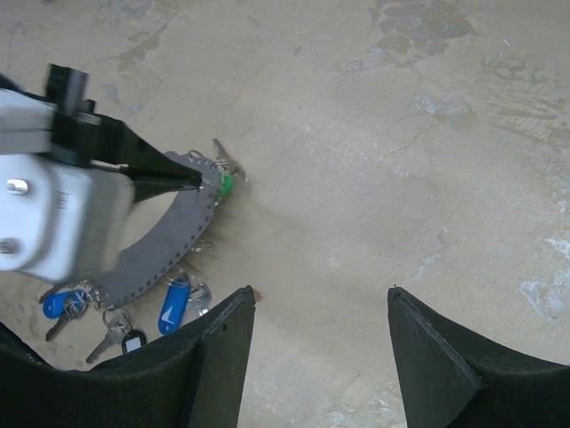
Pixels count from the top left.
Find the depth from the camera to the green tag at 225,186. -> 0.345 meters
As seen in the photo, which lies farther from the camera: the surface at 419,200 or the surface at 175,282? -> The surface at 175,282
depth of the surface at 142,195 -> 0.250 meters
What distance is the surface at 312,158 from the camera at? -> 0.338 meters
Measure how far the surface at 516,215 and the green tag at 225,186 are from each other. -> 0.234 meters
